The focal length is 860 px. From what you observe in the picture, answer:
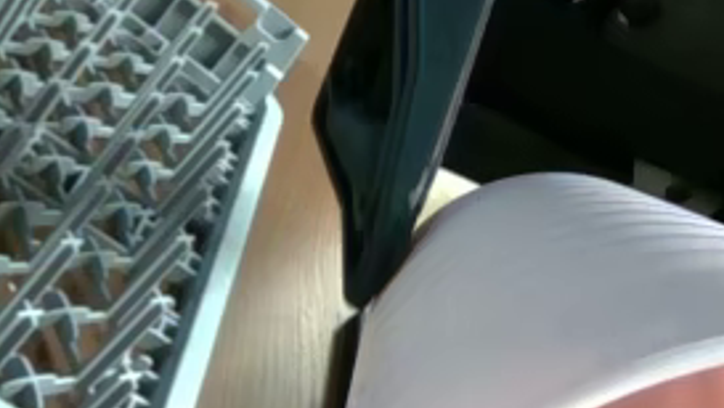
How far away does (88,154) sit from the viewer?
1.908ft

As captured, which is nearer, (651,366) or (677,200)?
(651,366)

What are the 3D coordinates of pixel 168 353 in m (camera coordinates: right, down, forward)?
(-0.119, 0.091, 0.528)

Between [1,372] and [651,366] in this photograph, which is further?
[1,372]

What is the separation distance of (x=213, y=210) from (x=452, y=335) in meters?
0.564

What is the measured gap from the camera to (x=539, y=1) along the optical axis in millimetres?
173

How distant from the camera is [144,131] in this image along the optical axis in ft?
2.071

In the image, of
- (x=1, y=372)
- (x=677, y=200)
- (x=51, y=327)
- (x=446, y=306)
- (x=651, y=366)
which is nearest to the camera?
(x=651, y=366)

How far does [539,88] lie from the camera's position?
0.605 feet

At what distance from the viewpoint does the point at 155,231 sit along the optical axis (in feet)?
1.865

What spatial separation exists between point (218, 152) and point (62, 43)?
0.545ft

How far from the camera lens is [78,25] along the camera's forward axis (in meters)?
0.660

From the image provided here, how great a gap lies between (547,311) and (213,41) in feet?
2.231

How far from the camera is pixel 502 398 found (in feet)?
0.220

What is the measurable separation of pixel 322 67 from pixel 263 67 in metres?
0.231

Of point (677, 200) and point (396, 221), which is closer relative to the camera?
point (396, 221)

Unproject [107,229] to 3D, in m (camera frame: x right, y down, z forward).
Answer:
(-0.167, 0.016, 0.562)

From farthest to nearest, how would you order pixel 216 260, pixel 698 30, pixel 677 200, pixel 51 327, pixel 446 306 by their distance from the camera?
pixel 216 260
pixel 51 327
pixel 677 200
pixel 698 30
pixel 446 306

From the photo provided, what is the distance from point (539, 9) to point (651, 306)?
116mm

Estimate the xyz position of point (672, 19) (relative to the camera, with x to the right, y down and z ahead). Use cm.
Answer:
(6.0, -3.6, 16.7)

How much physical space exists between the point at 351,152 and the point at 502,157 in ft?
0.153

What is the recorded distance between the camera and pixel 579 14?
171mm

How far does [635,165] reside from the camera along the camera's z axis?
18.9 centimetres
